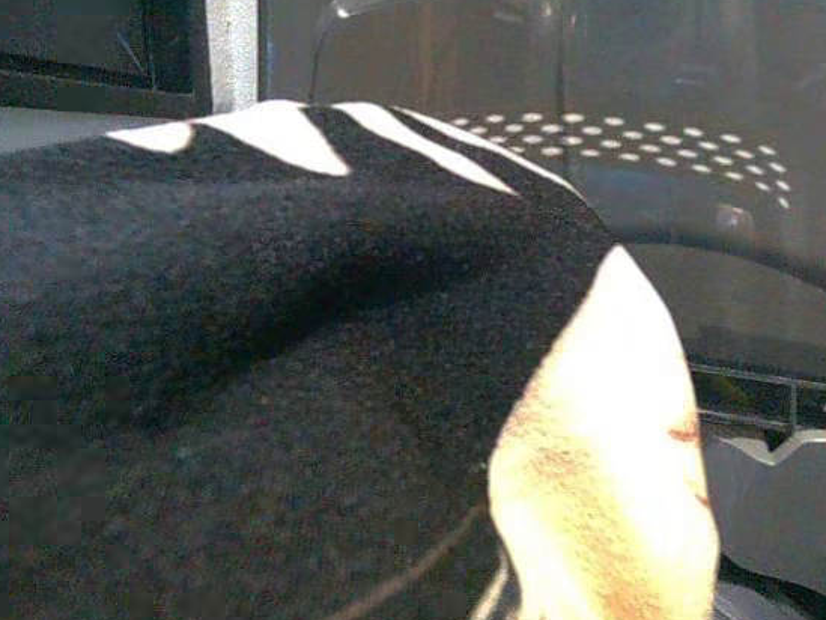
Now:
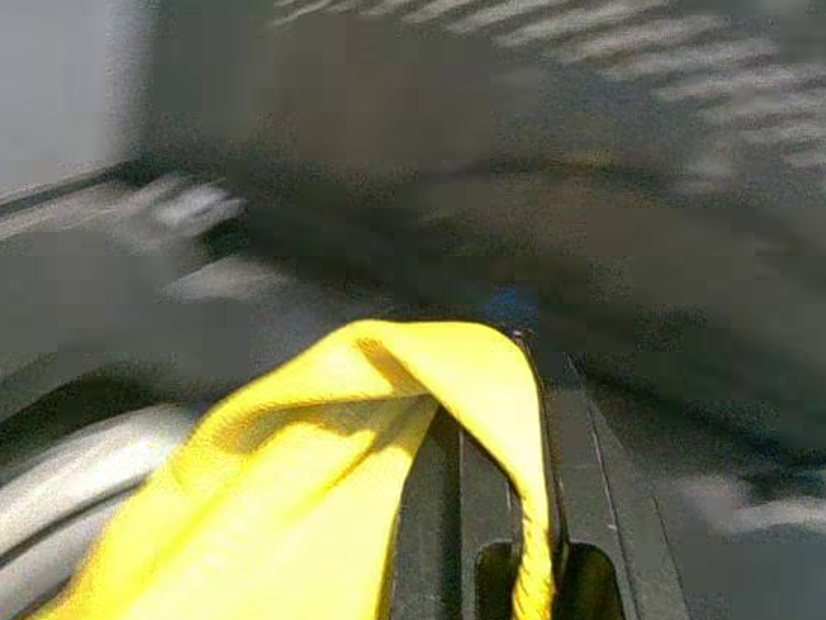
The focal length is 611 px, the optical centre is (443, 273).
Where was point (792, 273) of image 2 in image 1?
[714, 244]
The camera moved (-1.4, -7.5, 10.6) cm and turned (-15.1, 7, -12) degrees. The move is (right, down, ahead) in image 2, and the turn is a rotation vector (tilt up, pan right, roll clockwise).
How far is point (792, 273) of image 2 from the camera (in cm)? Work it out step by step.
In image 1: (714, 244)
Lens distortion: small
Without the rotation = (714, 244) rotated by (15.1, -7, 12) degrees = (654, 133)
Parallax in y = 133 - 273 = -140 px
Pixels from centre = 133 - 273 = -140 px
Depth = (focal length * move down - pixels from centre * move ahead) / parallax = (611 * (-7.5) - (-140) * 10.6) / (-140) = (-4582.5 - (-1484)) / (-140) = -3098.5 / (-140) = 22.1 cm
